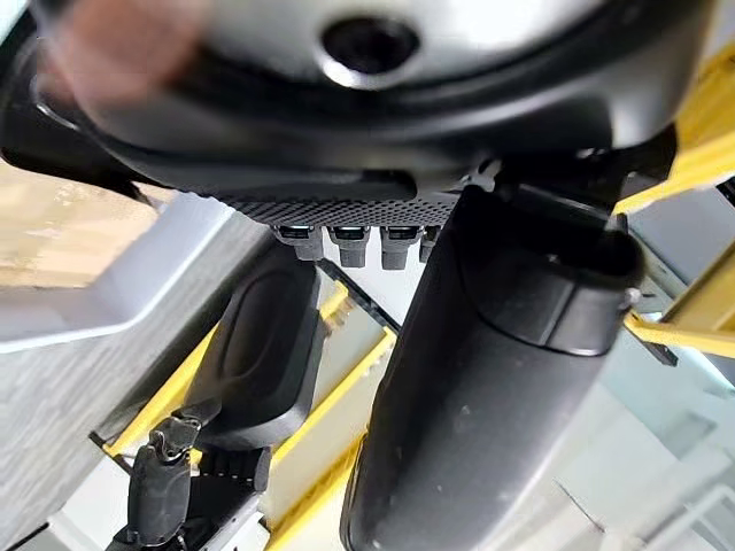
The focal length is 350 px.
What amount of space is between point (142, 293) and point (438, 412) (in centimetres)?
70.3

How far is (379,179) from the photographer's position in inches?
2.69

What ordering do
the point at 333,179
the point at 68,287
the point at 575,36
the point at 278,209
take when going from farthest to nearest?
the point at 68,287 → the point at 278,209 → the point at 333,179 → the point at 575,36

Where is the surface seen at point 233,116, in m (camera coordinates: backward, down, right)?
(-0.055, -0.027, -0.023)

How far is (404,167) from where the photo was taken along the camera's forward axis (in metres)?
0.065

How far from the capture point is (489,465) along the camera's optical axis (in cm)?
7.6

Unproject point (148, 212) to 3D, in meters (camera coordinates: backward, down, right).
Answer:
(-0.564, -0.125, -0.378)

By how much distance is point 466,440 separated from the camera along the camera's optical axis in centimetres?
7.5

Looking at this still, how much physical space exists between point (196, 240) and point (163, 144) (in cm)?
63.5

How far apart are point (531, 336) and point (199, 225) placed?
2.173 ft

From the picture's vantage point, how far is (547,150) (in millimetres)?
56

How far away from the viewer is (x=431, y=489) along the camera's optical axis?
0.276ft

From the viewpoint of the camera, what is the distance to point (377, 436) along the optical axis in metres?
0.090

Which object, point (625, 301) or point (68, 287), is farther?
point (68, 287)

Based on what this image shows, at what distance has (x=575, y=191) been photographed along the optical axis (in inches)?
2.26

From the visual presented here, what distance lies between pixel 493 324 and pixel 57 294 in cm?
68.0

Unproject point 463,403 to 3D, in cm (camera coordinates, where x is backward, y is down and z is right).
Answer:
(-7.1, 2.3, 1.6)

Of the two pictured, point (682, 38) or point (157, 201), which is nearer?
point (682, 38)

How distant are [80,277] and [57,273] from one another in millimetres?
43

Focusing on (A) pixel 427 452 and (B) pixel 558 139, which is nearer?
(B) pixel 558 139

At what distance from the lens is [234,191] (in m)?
0.074

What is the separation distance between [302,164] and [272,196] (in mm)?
21

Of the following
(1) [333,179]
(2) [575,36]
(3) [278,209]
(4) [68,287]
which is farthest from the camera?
(4) [68,287]
